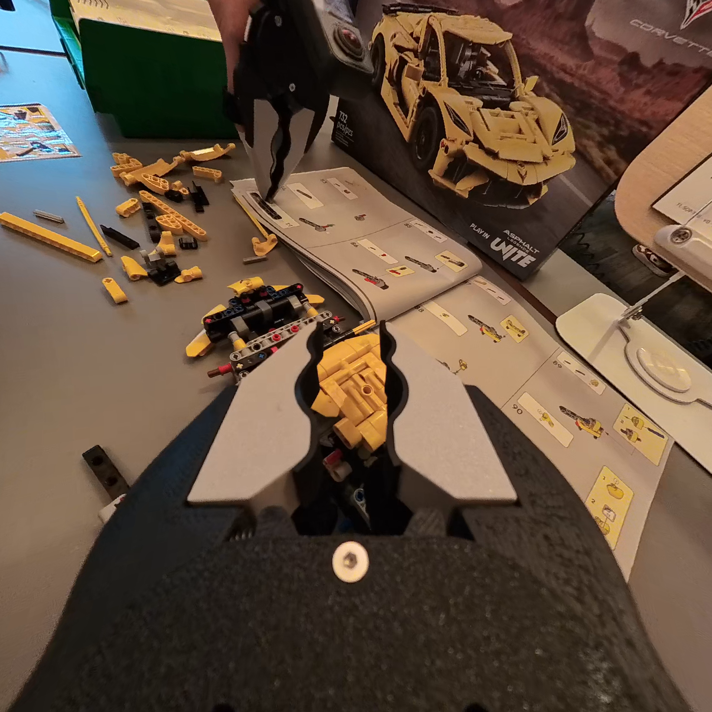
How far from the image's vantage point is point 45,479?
0.537 feet

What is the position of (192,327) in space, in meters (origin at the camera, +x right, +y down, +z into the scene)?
(-0.131, -0.023, 0.240)

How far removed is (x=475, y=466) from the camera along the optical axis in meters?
0.069

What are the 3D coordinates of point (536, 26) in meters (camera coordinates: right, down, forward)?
(0.170, -0.312, 0.283)

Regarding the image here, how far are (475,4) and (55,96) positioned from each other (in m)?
0.505

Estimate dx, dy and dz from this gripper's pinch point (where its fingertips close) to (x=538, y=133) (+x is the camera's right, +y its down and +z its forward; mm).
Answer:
(194, -220, 163)

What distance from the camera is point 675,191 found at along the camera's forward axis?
245 mm

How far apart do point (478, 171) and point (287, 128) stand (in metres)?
0.231

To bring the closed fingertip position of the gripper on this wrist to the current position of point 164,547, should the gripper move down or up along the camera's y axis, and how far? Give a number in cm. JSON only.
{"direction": "down", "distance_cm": 5.0}

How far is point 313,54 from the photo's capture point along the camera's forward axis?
0.690 feet

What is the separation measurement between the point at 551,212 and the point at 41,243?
496mm

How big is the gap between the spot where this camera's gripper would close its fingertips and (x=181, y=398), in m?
0.139

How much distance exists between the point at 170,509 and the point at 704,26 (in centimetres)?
44.3

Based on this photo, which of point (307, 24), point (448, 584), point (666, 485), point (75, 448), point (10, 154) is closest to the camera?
point (448, 584)

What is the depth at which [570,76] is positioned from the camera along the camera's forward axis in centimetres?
28.2

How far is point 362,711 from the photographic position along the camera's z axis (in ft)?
0.119

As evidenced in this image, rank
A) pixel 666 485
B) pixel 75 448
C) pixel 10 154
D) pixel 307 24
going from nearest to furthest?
pixel 75 448
pixel 307 24
pixel 666 485
pixel 10 154

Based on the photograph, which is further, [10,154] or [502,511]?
[10,154]

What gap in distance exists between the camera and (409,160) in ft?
1.383

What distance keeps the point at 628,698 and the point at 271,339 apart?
21.5 cm

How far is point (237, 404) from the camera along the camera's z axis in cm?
8.6

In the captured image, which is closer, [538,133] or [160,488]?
[160,488]

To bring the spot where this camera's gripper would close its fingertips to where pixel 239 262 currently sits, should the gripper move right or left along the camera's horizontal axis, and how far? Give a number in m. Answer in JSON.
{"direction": "left", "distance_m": 0.114}

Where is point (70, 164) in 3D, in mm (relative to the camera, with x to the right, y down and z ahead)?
(-298, -200, 311)

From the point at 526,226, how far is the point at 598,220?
289.2 cm

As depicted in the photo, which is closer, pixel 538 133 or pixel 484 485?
pixel 484 485

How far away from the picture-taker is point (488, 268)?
0.396m
